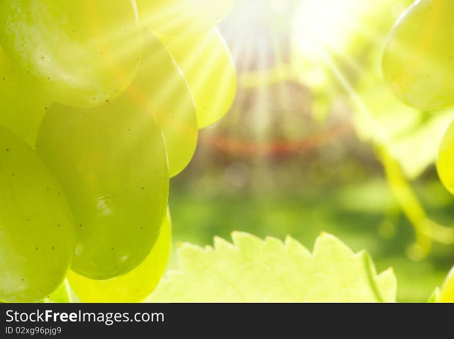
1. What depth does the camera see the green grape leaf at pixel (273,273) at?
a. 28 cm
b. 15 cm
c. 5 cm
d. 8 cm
b
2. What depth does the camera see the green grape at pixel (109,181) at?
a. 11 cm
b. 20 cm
a
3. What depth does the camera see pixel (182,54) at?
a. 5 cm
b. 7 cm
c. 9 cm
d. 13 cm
d
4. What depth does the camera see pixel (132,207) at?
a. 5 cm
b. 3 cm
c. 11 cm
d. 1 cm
c
